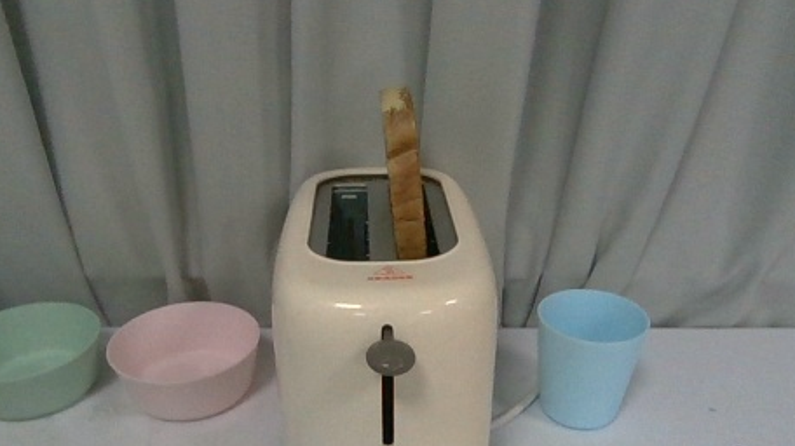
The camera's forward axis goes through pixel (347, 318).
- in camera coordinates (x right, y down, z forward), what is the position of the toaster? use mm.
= (18, 11, 354)
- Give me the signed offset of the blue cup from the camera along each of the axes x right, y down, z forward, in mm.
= (160, 57, 492)
